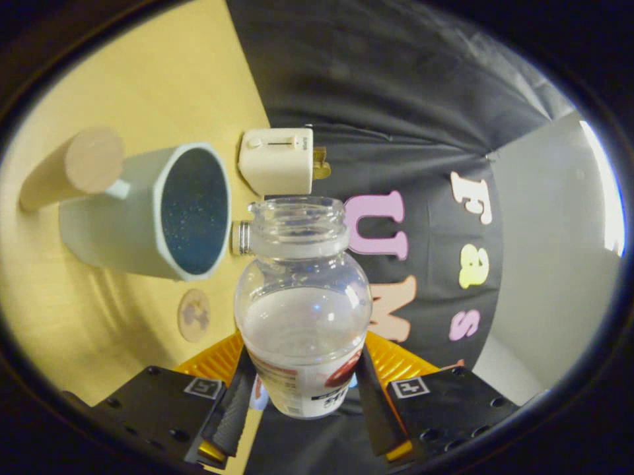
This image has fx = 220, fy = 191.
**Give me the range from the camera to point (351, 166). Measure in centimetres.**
93.9 cm or so.

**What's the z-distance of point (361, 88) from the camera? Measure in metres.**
0.647 m.

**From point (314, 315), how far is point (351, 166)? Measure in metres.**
About 0.964 m.

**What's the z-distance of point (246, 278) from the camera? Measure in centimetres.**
Roughly 9.3 cm.

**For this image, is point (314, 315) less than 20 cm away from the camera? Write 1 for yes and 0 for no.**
1

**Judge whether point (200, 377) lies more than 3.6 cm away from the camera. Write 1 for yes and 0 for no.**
1

